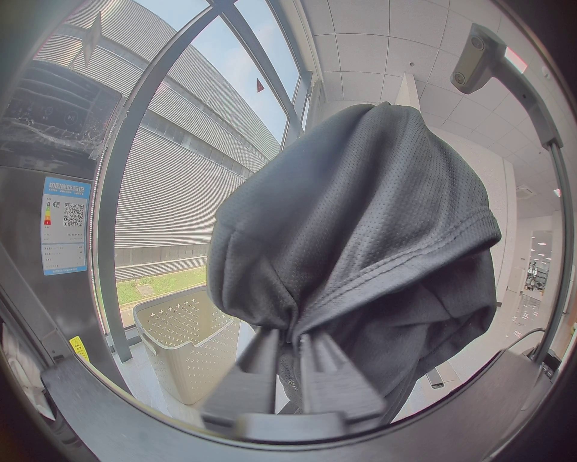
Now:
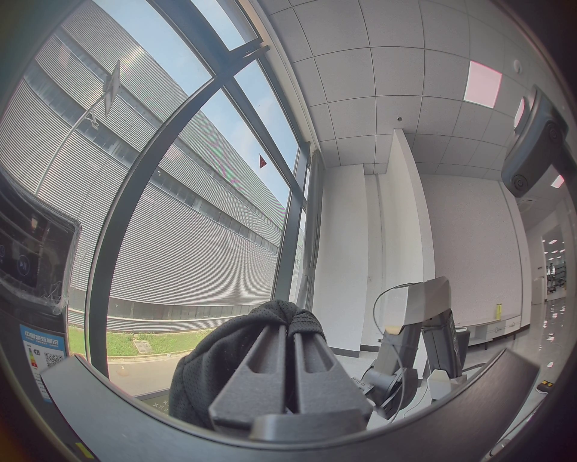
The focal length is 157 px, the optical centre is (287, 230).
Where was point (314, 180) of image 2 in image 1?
[313, 111]
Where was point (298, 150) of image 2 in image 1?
[298, 78]
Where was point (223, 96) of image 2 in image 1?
[221, 22]
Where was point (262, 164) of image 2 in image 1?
[260, 89]
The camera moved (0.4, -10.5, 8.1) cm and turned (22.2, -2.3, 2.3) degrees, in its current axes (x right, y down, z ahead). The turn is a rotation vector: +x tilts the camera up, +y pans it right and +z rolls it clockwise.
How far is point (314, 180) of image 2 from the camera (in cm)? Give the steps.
In image 1: (313, 111)
Lens distortion: too large to triangulate
Depth ≈ 190.7 cm
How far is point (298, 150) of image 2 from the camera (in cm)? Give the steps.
In image 1: (298, 78)
Lens distortion: too large to triangulate
Depth ≈ 185.5 cm
